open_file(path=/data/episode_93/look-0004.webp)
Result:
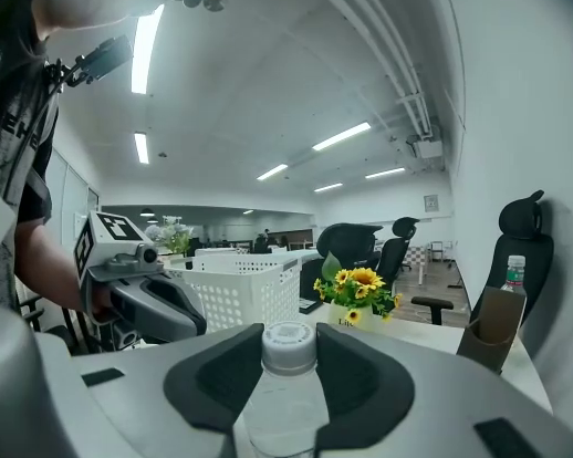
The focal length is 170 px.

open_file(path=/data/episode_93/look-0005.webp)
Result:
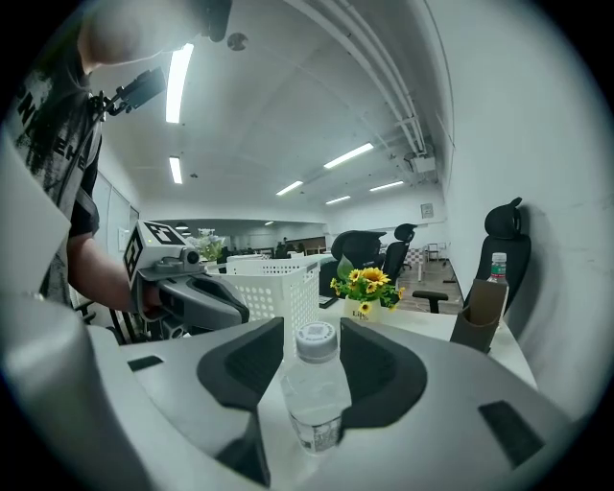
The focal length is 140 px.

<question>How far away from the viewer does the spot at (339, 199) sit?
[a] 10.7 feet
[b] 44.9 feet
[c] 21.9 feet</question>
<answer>c</answer>
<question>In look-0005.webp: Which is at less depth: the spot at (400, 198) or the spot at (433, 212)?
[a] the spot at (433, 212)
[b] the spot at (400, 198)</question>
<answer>a</answer>
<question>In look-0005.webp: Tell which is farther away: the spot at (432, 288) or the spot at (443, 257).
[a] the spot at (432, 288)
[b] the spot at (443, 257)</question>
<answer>b</answer>
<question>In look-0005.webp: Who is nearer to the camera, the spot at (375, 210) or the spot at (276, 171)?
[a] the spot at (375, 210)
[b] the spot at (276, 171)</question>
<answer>b</answer>
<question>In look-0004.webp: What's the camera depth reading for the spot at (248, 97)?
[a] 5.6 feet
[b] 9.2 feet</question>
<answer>b</answer>
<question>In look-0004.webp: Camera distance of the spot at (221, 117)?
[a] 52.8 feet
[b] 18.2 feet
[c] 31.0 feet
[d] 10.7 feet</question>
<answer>d</answer>
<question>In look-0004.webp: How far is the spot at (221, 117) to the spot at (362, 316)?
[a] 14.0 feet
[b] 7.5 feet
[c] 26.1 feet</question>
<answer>a</answer>
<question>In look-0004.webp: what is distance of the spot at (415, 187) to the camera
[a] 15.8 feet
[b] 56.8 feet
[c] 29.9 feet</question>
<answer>a</answer>
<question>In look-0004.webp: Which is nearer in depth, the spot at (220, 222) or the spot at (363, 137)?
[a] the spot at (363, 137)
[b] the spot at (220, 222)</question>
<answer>a</answer>
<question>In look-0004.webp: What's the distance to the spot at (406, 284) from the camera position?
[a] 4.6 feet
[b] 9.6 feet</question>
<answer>b</answer>
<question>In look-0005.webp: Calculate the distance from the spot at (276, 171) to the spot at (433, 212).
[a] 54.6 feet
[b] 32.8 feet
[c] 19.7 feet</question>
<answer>c</answer>
